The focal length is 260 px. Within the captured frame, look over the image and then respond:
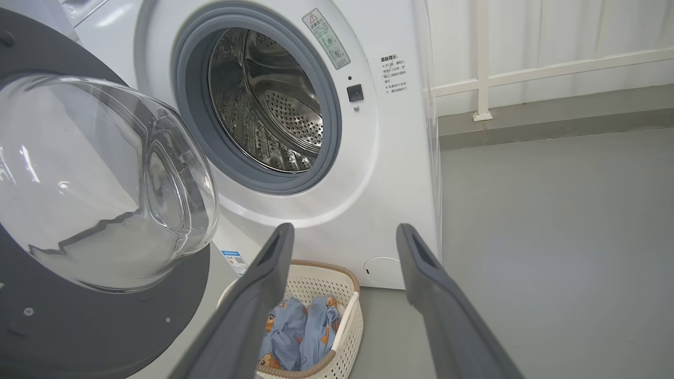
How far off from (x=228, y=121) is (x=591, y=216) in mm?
864

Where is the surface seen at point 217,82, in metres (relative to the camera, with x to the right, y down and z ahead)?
(-0.243, -0.220, 0.525)

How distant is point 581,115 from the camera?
0.870 m

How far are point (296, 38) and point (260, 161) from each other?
28.7cm

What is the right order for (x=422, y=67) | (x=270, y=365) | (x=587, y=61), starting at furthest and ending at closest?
(x=587, y=61) > (x=270, y=365) > (x=422, y=67)

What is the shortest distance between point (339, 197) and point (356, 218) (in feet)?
0.164

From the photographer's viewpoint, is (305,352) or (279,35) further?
(305,352)

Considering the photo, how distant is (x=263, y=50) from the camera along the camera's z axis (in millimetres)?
617

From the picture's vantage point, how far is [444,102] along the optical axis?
1.036m

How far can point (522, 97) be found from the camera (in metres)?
0.995

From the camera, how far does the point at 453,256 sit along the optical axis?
23.90 inches

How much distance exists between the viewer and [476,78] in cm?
91.0

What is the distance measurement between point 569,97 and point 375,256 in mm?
1051

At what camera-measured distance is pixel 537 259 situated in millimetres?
537

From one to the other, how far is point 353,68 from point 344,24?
0.169ft

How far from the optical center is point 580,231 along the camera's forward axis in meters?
0.560

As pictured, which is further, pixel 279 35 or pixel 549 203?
pixel 549 203

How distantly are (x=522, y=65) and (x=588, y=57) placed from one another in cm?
18.7

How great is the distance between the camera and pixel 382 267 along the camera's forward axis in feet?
1.712

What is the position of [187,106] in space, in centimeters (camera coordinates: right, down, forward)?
(-26.6, -14.8, 45.5)

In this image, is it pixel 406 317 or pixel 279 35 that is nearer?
pixel 279 35

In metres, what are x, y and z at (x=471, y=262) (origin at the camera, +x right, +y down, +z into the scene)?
(0.309, 0.167, 0.579)

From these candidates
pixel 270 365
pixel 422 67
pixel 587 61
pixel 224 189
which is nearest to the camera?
pixel 422 67
